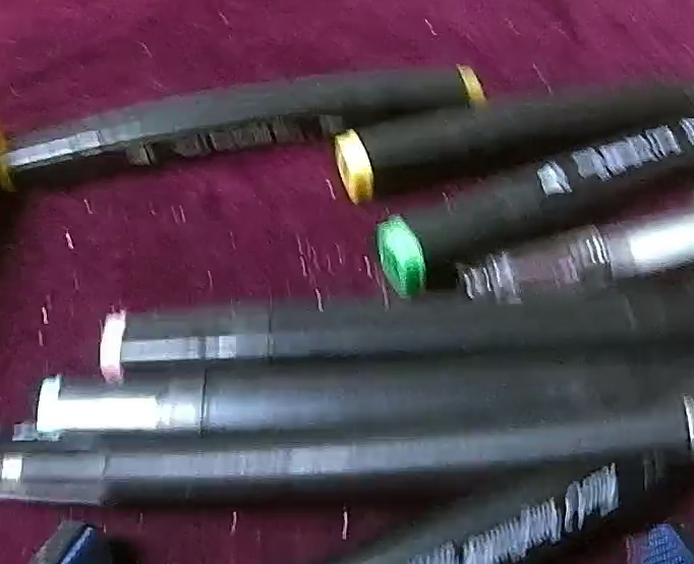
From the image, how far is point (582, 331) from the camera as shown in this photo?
11.5 cm

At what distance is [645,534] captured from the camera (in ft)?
0.340

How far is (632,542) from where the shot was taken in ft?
0.339

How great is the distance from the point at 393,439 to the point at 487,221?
5.9 centimetres

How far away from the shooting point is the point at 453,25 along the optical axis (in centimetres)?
21.5

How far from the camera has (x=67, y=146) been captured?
0.164 m

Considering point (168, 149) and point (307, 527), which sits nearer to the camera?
point (307, 527)

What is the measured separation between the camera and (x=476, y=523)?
8.9 cm

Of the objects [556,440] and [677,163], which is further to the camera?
[677,163]

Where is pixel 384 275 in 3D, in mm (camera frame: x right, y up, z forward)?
(8, 2, 144)

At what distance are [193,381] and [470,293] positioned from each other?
6.0 centimetres

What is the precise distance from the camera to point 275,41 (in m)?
0.211

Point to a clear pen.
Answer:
(612, 258)

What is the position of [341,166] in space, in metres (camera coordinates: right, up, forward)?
(-0.002, 0.029, 0.157)

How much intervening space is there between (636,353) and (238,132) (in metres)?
0.116

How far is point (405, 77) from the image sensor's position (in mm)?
172

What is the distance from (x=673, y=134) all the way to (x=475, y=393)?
0.104 metres

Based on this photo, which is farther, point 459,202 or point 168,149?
point 168,149
